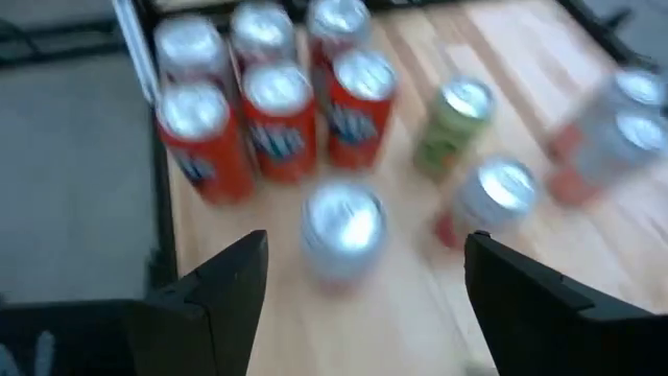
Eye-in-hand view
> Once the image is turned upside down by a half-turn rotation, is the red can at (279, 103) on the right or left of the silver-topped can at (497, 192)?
right
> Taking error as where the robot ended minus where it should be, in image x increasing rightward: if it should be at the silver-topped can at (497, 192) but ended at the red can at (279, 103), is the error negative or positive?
negative
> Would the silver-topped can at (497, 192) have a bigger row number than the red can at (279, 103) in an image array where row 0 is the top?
yes
